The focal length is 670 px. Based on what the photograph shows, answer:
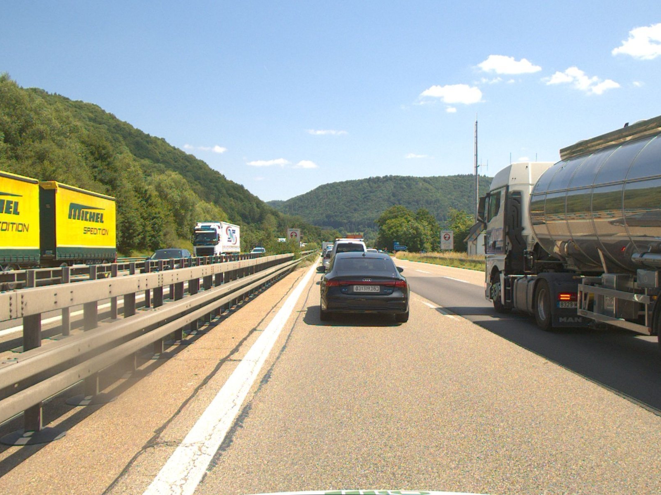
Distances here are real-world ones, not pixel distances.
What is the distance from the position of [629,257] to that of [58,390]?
8.87 m

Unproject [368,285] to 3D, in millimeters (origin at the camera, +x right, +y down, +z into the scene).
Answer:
(736, 706, 12884)

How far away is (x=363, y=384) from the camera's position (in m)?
7.49

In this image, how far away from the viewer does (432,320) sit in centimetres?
1437

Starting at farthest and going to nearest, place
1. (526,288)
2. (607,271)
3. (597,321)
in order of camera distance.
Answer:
(526,288) > (607,271) > (597,321)

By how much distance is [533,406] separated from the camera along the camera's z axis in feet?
21.3

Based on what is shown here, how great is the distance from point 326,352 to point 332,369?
52.7 inches

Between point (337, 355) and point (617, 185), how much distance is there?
16.2 ft

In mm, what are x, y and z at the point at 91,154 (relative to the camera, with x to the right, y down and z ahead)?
(-26295, -9838, 73995)

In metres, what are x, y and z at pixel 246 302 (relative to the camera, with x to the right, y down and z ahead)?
(-2.31, 1.45, 18.50)

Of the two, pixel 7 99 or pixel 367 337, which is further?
pixel 7 99

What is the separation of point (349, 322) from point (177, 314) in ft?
17.6

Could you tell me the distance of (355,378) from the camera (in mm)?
7847

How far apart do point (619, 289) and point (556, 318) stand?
2912 mm

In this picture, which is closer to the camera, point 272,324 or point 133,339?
point 133,339

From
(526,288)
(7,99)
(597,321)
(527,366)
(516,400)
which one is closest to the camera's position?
(516,400)

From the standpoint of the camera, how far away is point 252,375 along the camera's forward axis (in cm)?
798

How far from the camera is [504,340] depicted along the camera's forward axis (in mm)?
11324

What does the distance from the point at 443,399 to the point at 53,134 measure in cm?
6509

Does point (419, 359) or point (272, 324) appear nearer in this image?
point (419, 359)

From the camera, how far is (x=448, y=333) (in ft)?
39.8

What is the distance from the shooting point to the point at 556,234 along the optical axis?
1315cm

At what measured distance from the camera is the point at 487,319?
1450cm
